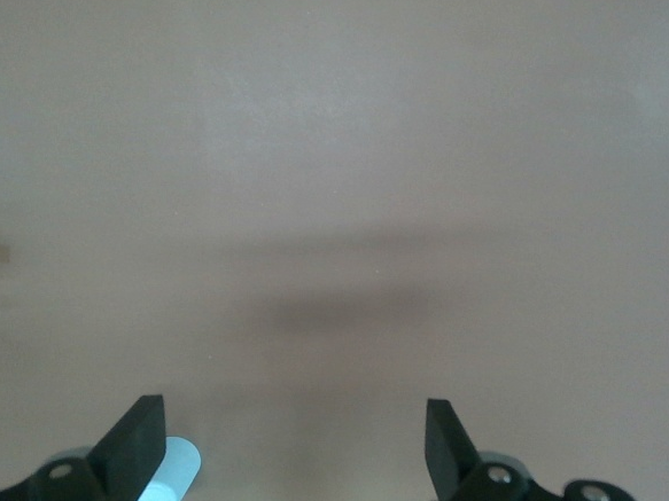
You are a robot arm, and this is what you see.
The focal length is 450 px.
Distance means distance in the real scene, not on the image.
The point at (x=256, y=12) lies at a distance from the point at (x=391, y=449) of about 24in.
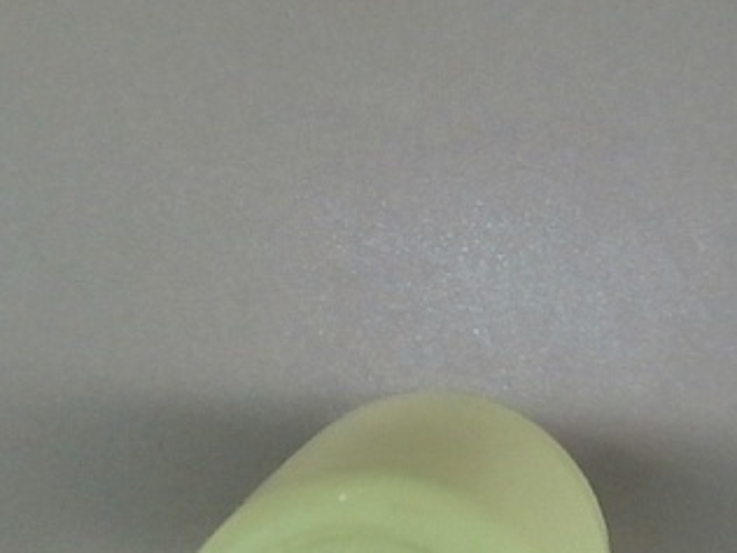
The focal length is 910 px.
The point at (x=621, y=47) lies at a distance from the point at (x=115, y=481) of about 6in.
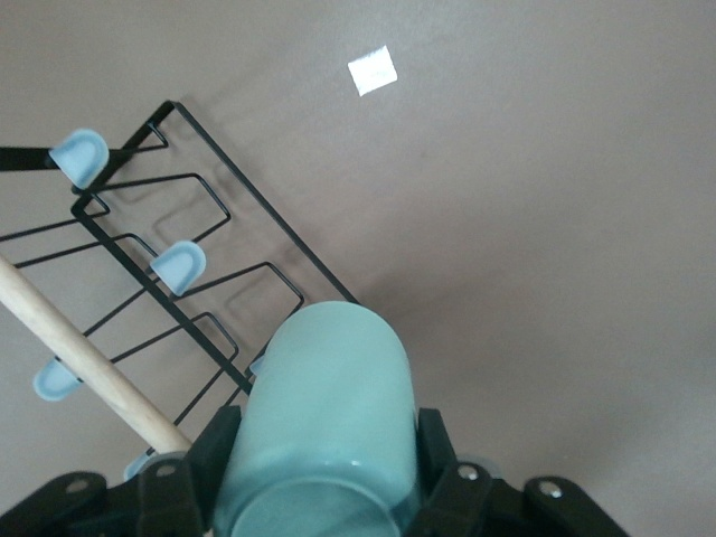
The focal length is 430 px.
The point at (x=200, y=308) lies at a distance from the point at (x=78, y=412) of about 7in.
